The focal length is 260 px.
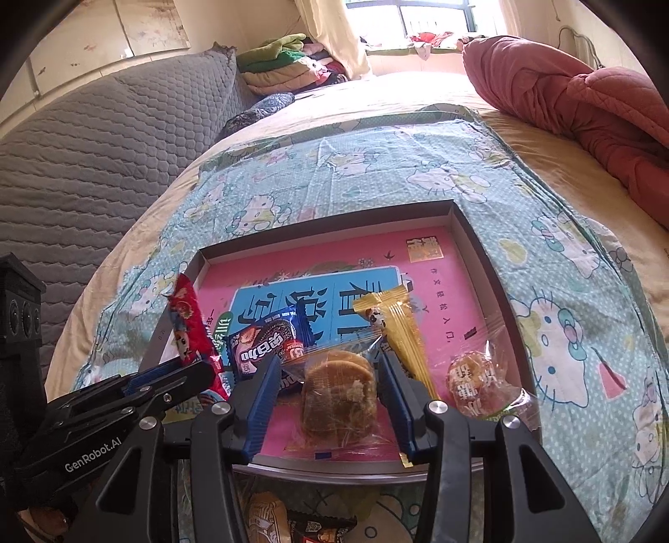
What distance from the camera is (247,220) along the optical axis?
0.360m

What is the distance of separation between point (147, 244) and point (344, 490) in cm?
53.1

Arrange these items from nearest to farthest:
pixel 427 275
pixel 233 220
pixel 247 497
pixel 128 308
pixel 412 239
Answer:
pixel 247 497 < pixel 427 275 < pixel 412 239 < pixel 128 308 < pixel 233 220

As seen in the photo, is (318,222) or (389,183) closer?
(318,222)

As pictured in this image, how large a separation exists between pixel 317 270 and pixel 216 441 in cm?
19.9

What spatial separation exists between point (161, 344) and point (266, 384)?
19.3 cm

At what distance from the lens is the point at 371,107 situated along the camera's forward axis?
61.2 centimetres

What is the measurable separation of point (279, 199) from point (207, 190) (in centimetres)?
25.0

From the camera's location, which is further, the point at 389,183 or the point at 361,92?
the point at 361,92

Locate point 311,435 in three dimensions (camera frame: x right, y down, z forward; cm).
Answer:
(-1.1, 7.9, 12.6)

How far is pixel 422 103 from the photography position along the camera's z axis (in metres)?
0.556

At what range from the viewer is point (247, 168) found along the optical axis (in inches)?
19.77

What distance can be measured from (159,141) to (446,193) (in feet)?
3.088

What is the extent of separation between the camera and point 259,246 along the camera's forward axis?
284mm

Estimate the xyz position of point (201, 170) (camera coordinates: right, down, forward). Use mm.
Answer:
(-339, -319, 554)

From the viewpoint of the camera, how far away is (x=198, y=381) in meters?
0.129

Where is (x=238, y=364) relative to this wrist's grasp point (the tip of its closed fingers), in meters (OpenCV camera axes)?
(-0.066, 0.014, 0.039)

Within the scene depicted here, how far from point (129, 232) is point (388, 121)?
2.303 ft

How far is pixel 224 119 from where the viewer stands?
991 mm

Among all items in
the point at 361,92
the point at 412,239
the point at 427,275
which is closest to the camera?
the point at 427,275

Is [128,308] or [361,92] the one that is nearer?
[128,308]

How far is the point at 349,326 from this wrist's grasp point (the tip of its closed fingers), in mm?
71

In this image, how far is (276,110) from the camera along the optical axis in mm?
992

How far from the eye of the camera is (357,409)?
12.6cm

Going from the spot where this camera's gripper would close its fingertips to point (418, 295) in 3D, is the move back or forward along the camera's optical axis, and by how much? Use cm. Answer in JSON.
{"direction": "forward", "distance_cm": 7.1}

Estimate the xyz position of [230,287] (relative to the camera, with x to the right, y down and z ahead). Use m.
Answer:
(-0.112, -0.005, 0.269)

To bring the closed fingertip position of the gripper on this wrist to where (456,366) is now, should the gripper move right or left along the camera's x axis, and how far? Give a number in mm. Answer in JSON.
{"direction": "right", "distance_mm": 69}
